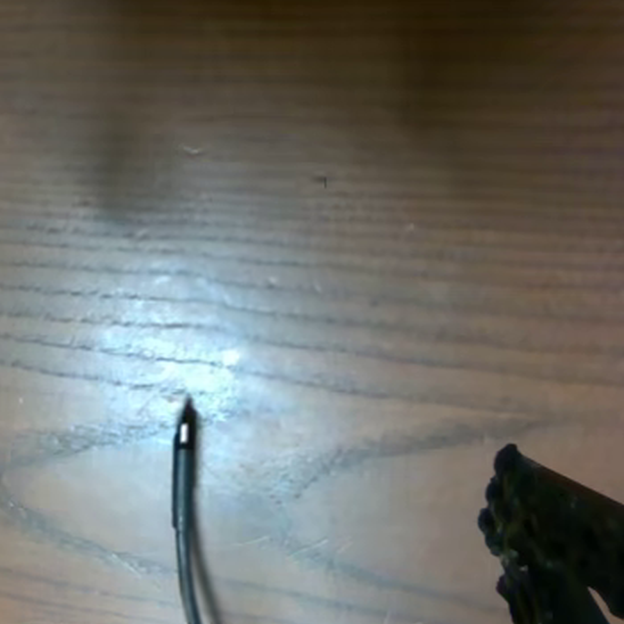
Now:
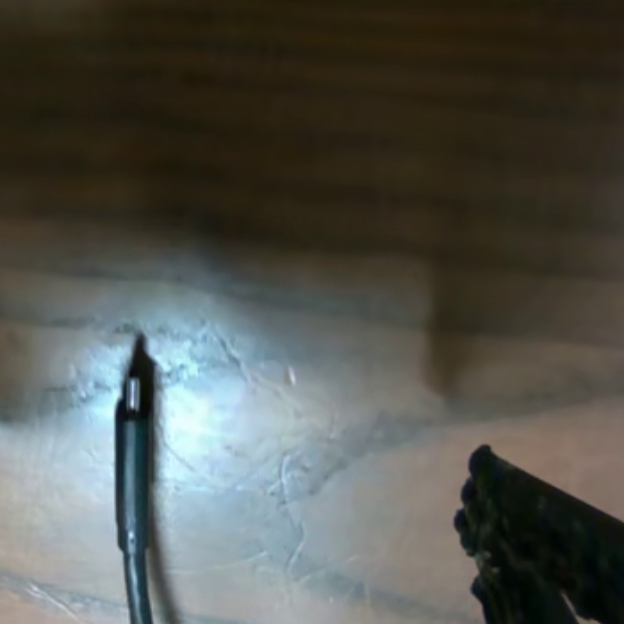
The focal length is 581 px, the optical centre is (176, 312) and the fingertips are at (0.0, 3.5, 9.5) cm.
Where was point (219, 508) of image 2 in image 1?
[237, 504]
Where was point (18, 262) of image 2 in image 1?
[113, 350]
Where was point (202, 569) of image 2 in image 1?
[226, 546]
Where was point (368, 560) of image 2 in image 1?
[336, 543]
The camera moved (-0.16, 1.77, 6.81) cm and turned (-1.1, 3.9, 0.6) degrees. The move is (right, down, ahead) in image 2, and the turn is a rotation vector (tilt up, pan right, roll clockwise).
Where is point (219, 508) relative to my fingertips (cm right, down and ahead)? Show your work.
Match in image 1: (237, 504)
Lens distortion: small
Without the rotation = (237, 504) rotated by (1.1, -3.9, -0.6) degrees = (199, 490)
Disparity in x = 199 − 219 = -20 px
Pixels from centre = 199 − 176 = 23 px
Depth = (focal length × move right − pixels from centre × move ahead) / disparity = (581 × (-0.16) − 23 × 6.81) / (-20) = (-92.96 − 156.63) / (-20) = -249.59 / (-20) = 12.5 cm
Right of the camera = (x − centre x) × depth / focal length = (219 − 176) × 12.5 / 581 = 0.9 cm
Down from the camera = (y − centre y) × depth / focal length = (508 − 312) × 12.5 / 581 = 4.2 cm
From the fingertips = (right, down, depth) − fingertips = (0.9, 4.2, 12.5) − (0.0, 3.5, 9.5) = (0.9, 0.7, 3.0) cm
Between the fingers? no
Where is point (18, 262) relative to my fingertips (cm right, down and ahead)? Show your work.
Match in image 1: (113, 350)
Lens distortion: small
Without the rotation = (113, 350) rotated by (1.1, -3.9, -0.6) degrees = (73, 340)
Disparity in y = 340 − 262 = 78 px
Pixels from centre = 340 − 312 = 28 px
Depth = (focal length × move down − pixels from centre × move ahead) / disparity = (581 × 1.77 − 28 × 6.81) / 78 = (1028.37 − 190.68) / 78 = 837.69 / 78 = 10.7 cm
Right of the camera = (x − centre x) × depth / focal length = (18 − 176) × 10.7 / 581 = -2.9 cm
Down from the camera = (y − centre y) × depth / focal length = (262 − 312) × 10.7 / 581 = -0.9 cm
From the fingertips = (right, down, depth) − fingertips = (-2.9, -0.9, 10.7) − (0.0, 3.5, 9.5) = (-2.9, -4.4, 1.2) cm
Between the fingers? no
